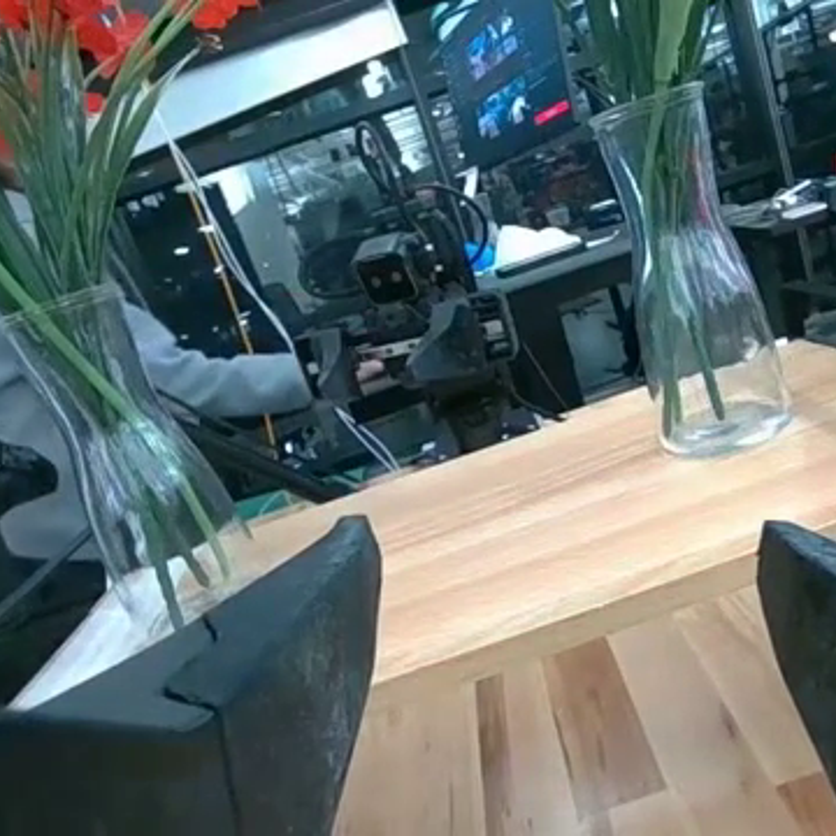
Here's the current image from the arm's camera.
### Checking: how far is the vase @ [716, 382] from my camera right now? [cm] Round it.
32 centimetres.

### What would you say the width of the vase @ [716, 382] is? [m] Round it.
0.05 metres.

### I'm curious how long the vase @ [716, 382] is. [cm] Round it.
14 centimetres.

